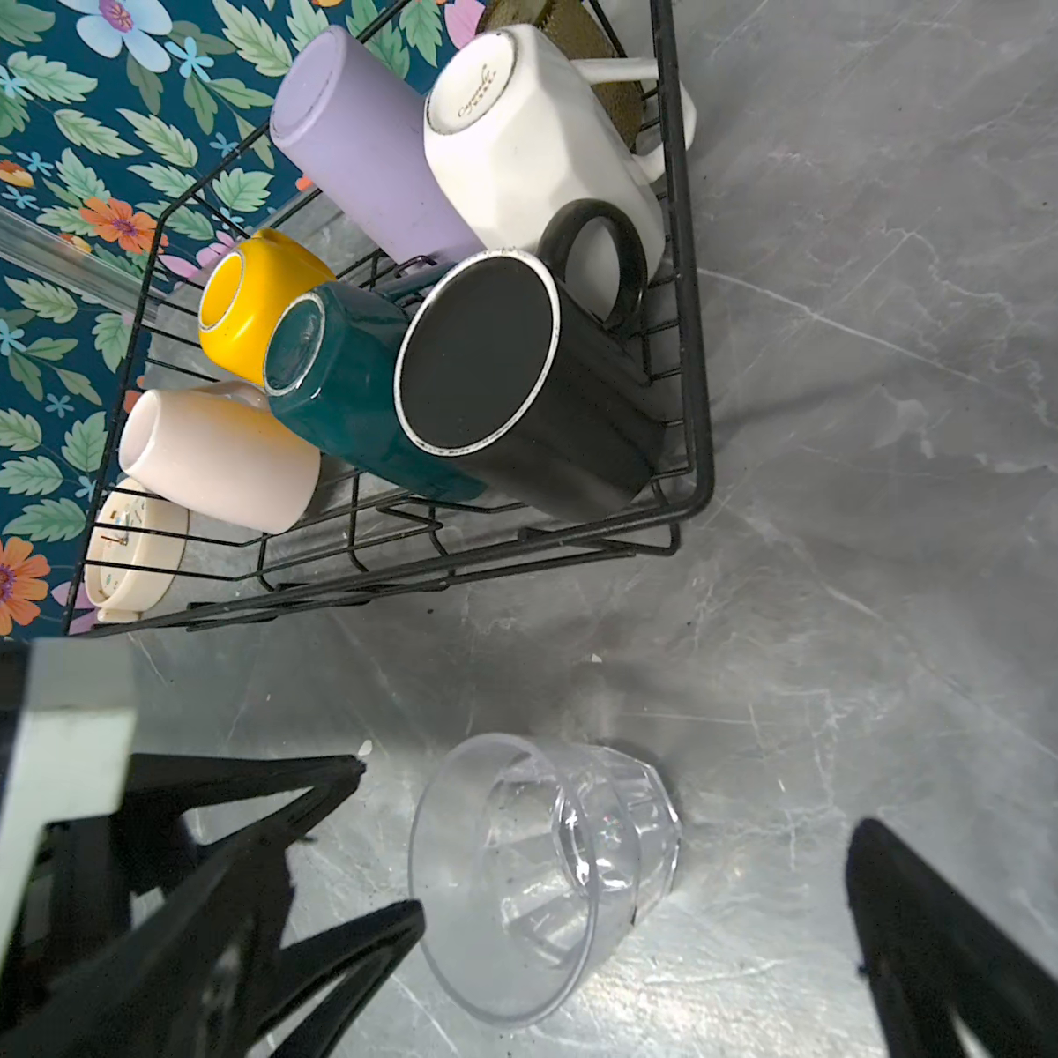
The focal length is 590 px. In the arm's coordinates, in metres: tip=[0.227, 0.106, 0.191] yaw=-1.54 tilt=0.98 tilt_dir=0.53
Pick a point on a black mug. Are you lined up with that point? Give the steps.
Black mug: pixel (517, 383)
Where the gripper would land if lowered straight down: (823, 785)
Offset right in the picture ≈ -0.053 m
Offset up in the picture ≈ 0.126 m
Picture right, in the arm's axes = (cos(yaw), sin(yaw)) = (cos(-1.54), sin(-1.54)) = (0.031, -1.000)
Picture up, in the arm's axes = (-sin(yaw), cos(yaw)) = (1.000, 0.031)
Move = offset right × picture right + offset up × picture up = -0.053 × (0.031, -1.000) + 0.126 × (1.000, 0.031) = (0.124, 0.057) m
New position = tip + move = (0.227, 0.106) + (0.124, 0.057) = (0.351, 0.163) m
Length of the move = √(0.124² + 0.057²) = 0.136 m
Lined up (within 0.02 m)? 0.136 ≥ 0.02, so no
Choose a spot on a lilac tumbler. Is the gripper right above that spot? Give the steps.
Lilac tumbler: pixel (347, 115)
Where the gripper would land if lowered straight down: (823, 785)
Offset right in the picture ≈ -0.135 m
Offset up in the picture ≈ 0.275 m
Picture right, in the arm's axes = (cos(yaw), sin(yaw)) = (cos(-1.54), sin(-1.54)) = (0.031, -1.000)
Picture up, in the arm's axes = (-sin(yaw), cos(yaw)) = (1.000, 0.031)
Move = offset right × picture right + offset up × picture up = -0.135 × (0.031, -1.000) + 0.275 × (1.000, 0.031) = (0.271, 0.144) m
New position = tip + move = (0.227, 0.106) + (0.271, 0.144) = (0.498, 0.250) m
Length of the move = √(0.271² + 0.144²) = 0.307 m
Lined up (within 0.02 m)? 0.307 ≥ 0.02, so no
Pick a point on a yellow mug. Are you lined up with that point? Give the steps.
Yellow mug: pixel (271, 270)
Where the gripper would land if lowered straight down: (823, 785)
Offset right in the picture ≈ -0.242 m
Offset up in the picture ≈ 0.264 m
Picture right, in the arm's axes = (cos(yaw), sin(yaw)) = (cos(-1.54), sin(-1.54)) = (0.031, -1.000)
Picture up, in the arm's axes = (-sin(yaw), cos(yaw)) = (1.000, 0.031)
Move = offset right × picture right + offset up × picture up = -0.242 × (0.031, -1.000) + 0.264 × (1.000, 0.031) = (0.256, 0.250) m
New position = tip + move = (0.227, 0.106) + (0.256, 0.250) = (0.483, 0.356) m
Length of the move = √(0.256² + 0.250²) = 0.358 m
Lined up (within 0.02 m)? 0.358 ≥ 0.02, so no
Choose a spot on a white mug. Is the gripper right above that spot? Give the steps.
White mug: pixel (212, 453)
Where the gripper would land if lowered straight down: (823, 785)
Offset right in the picture ≈ -0.319 m
Offset up in the picture ≈ 0.180 m
Picture right, in the arm's axes = (cos(yaw), sin(yaw)) = (cos(-1.54), sin(-1.54)) = (0.031, -1.000)
Picture up, in the arm's axes = (-sin(yaw), cos(yaw)) = (1.000, 0.031)
Move = offset right × picture right + offset up × picture up = -0.319 × (0.031, -1.000) + 0.180 × (1.000, 0.031) = (0.170, 0.325) m
New position = tip + move = (0.227, 0.106) + (0.170, 0.325) = (0.397, 0.431) m
Length of the move = √(0.170² + 0.325²) = 0.367 m
Lined up (within 0.02 m)? 0.367 ≥ 0.02, so no
